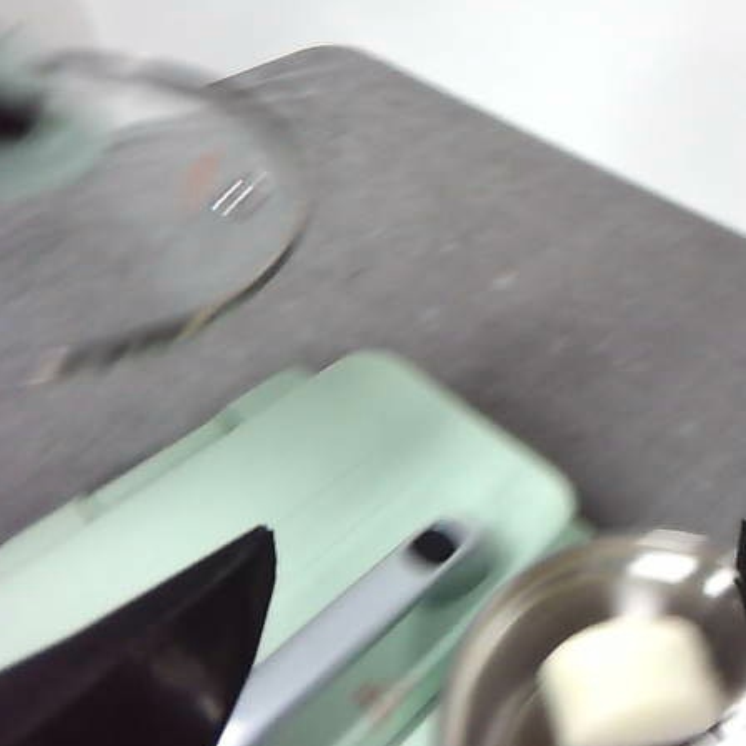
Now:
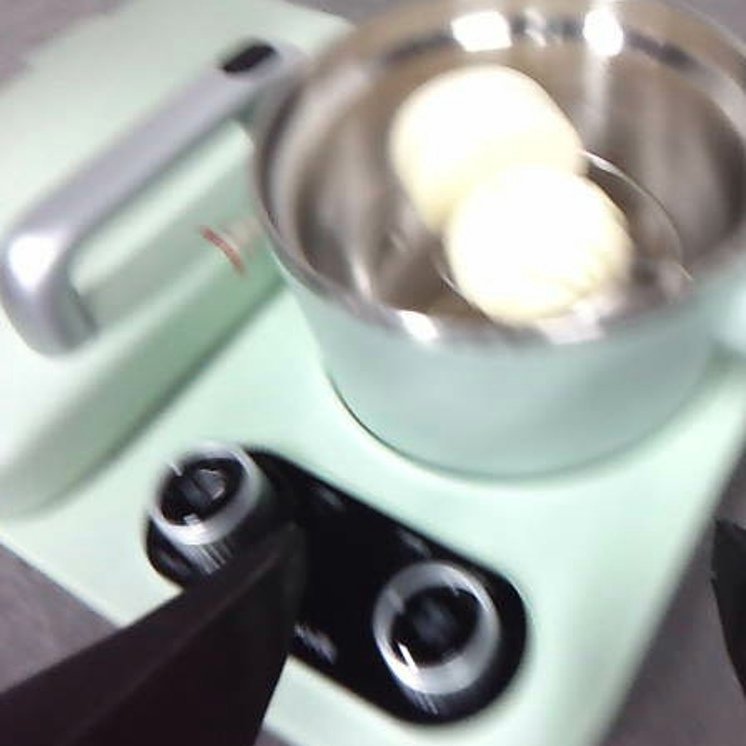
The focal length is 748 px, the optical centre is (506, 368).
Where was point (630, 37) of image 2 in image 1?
out of view
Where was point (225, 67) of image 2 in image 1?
[410, 549]
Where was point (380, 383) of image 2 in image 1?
out of view
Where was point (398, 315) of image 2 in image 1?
out of view
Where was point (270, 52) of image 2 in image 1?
[452, 544]
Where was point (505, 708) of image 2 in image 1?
out of view
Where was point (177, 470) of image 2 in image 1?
out of view
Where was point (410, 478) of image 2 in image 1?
out of view
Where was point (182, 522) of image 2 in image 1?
out of view
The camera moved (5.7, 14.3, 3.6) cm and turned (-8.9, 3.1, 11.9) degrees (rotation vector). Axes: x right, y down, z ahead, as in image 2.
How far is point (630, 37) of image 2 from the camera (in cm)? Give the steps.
In image 1: out of view, so can't triangulate
Estimated depth ~ 24.7 cm
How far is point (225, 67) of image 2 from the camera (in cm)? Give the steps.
In image 1: (410, 549)
Lens distortion: small
With the camera's turn undone = (410, 549) rotated by (8.9, -3.1, -11.9) degrees = (399, 451)
Disparity in y = 451 - 67 = 384 px
Pixels from centre = 451 - 368 = 83 px
Depth = (focal length * move down - pixels from centre * move ahead) / disparity = (748 * 14.3 - 83 * 3.6) / 384 = (10696.4 - 298.8) / 384 = 10397.6 / 384 = 27.1 cm
